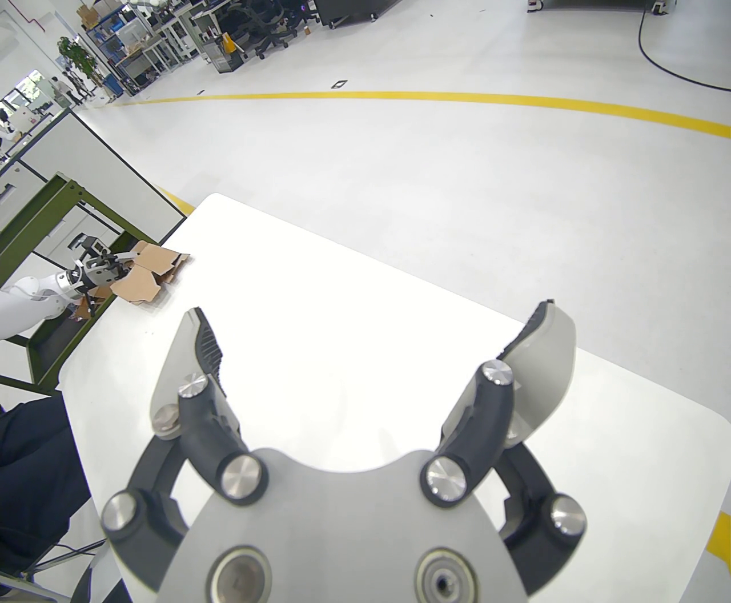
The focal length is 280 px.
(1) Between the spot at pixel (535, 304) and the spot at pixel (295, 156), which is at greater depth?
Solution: the spot at pixel (295, 156)
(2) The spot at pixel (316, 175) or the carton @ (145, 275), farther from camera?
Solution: the spot at pixel (316, 175)
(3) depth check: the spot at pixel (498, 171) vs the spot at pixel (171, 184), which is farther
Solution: the spot at pixel (171, 184)
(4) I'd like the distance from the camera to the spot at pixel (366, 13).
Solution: 8.9 ft
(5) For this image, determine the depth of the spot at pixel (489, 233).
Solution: 3.6 ft
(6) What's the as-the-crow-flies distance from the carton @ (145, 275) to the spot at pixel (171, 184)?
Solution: 7.1 ft
